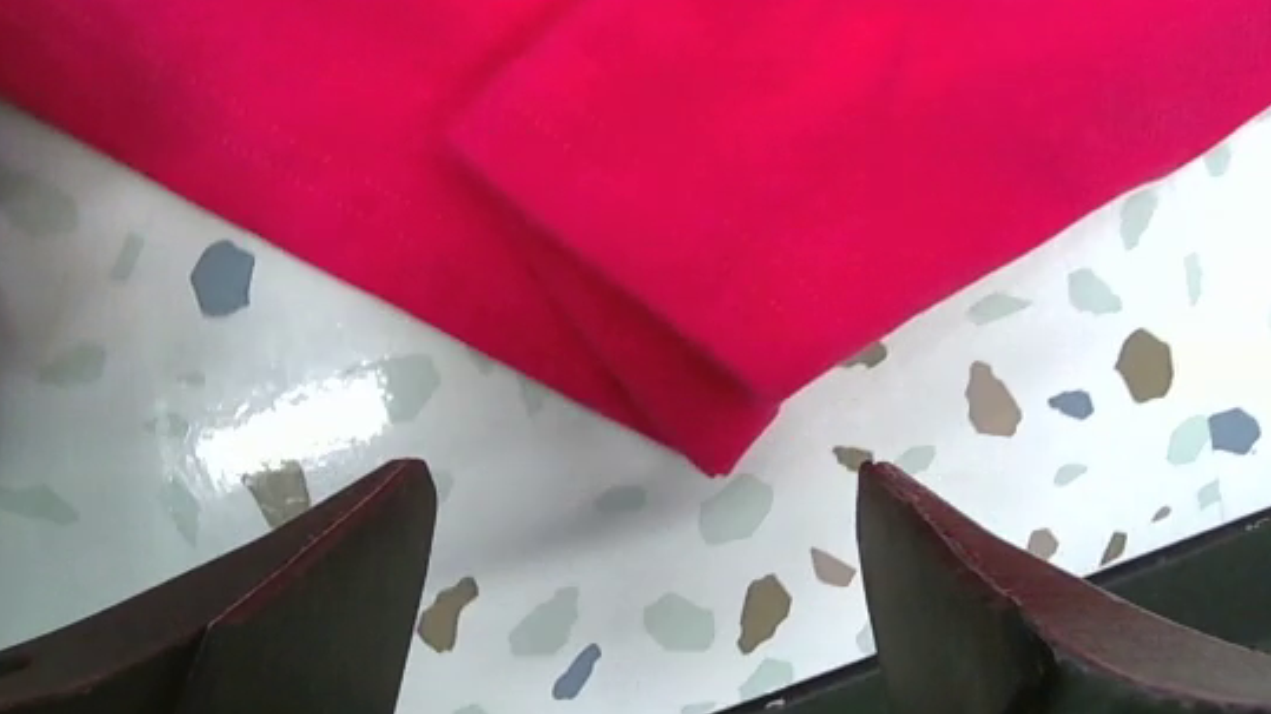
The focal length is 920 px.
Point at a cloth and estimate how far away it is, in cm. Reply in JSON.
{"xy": [659, 69], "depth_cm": 18.6}
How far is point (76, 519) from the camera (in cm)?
19.0
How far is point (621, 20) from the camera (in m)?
0.184
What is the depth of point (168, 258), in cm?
18.3
